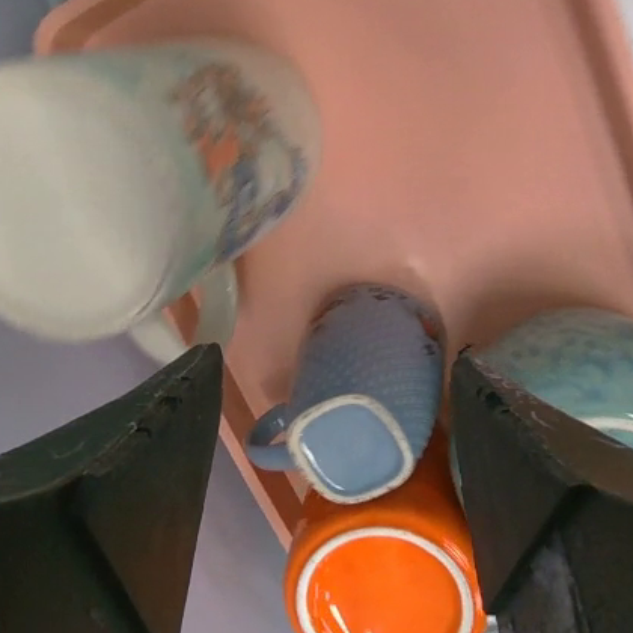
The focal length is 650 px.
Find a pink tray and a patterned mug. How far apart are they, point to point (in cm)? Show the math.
Pink tray: at (492, 198), depth ≈ 28.5 cm
Patterned mug: at (354, 419), depth ≈ 23.2 cm
Difference in the image plane ≈ 10.6 cm
Depth difference = 28.5 - 23.2 = 5.3 cm
Distance = √(difference in the image plane² + depth difference²) = √(10.6² + 5.3²) = 11.9 cm
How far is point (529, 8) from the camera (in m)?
0.260
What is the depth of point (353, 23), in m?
0.272
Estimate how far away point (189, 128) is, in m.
0.175
